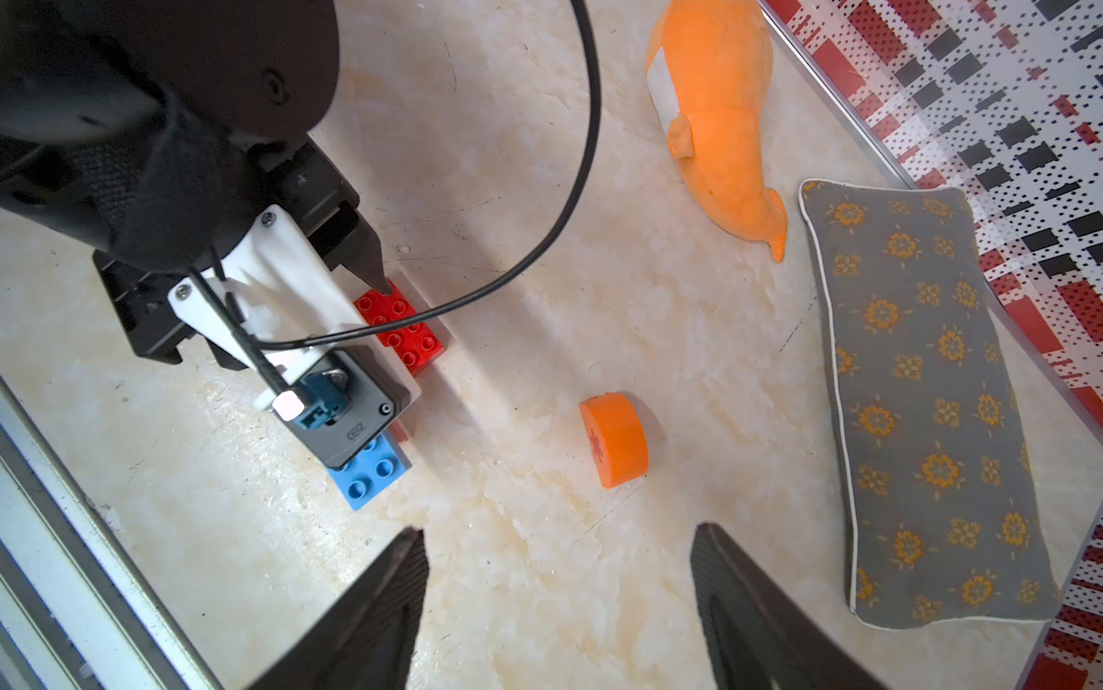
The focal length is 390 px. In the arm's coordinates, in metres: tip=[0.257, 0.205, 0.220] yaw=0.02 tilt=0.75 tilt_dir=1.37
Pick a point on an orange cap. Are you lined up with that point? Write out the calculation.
Orange cap: pixel (614, 429)
Going straight down, the gripper lands at: (500, 487)
Gap right in the image ≈ 0.078 m
Gap up in the image ≈ 0.039 m
Image right, in the arm's axes = (cos(yaw), sin(yaw)) = (cos(0.02), sin(0.02)) = (1.000, 0.020)
Image up, in the arm's axes = (-sin(yaw), cos(yaw)) = (-0.020, 1.000)
Move = gap right · image right + gap up · image up = 0.078 · (1.000, 0.020) + 0.039 · (-0.020, 1.000) = (0.077, 0.041) m
Goal = tip + move = (0.257, 0.205) + (0.077, 0.041) = (0.334, 0.246) m
Length of the move = √(0.077² + 0.041²) = 0.087 m
Lined up (within 0.02 m)? 0.087 ≥ 0.02, so no
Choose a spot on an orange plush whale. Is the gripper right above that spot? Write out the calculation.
Orange plush whale: pixel (710, 56)
Going straight down, the gripper lands at: (500, 487)
Gap right in the image ≈ 0.143 m
Gap up in the image ≈ 0.307 m
Image right, in the arm's axes = (cos(yaw), sin(yaw)) = (cos(0.02), sin(0.02)) = (1.000, 0.020)
Image up, in the arm's axes = (-sin(yaw), cos(yaw)) = (-0.020, 1.000)
Move = gap right · image right + gap up · image up = 0.143 · (1.000, 0.020) + 0.307 · (-0.020, 1.000) = (0.137, 0.310) m
Goal = tip + move = (0.257, 0.205) + (0.137, 0.310) = (0.394, 0.515) m
Length of the move = √(0.137² + 0.310²) = 0.339 m
Lined up (within 0.02 m)? 0.339 ≥ 0.02, so no
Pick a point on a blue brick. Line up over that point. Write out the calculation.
Blue brick: pixel (381, 463)
Going straight down, the gripper lands at: (500, 487)
Gap right in the image ≈ -0.071 m
Gap up in the image ≈ 0.017 m
Image right, in the arm's axes = (cos(yaw), sin(yaw)) = (cos(0.02), sin(0.02)) = (1.000, 0.020)
Image up, in the arm's axes = (-sin(yaw), cos(yaw)) = (-0.020, 1.000)
Move = gap right · image right + gap up · image up = -0.071 · (1.000, 0.020) + 0.017 · (-0.020, 1.000) = (-0.071, 0.016) m
Goal = tip + move = (0.257, 0.205) + (-0.071, 0.016) = (0.186, 0.221) m
Length of the move = √((-0.071)² + 0.016²) = 0.073 m
Lined up already (within 0.02 m)? 0.073 ≥ 0.02, so no
